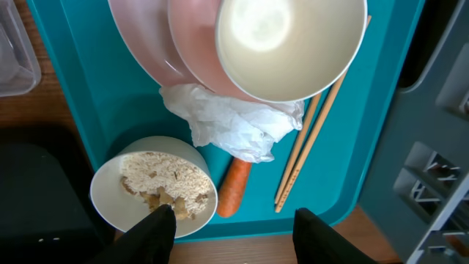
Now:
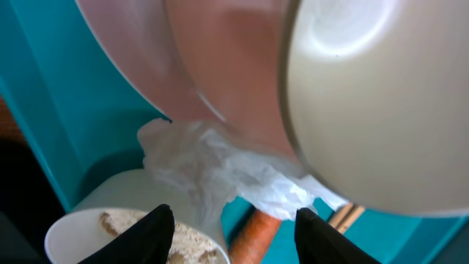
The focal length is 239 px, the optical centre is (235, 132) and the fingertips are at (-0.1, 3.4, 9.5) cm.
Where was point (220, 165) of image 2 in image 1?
[203, 109]
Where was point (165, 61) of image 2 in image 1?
[163, 52]
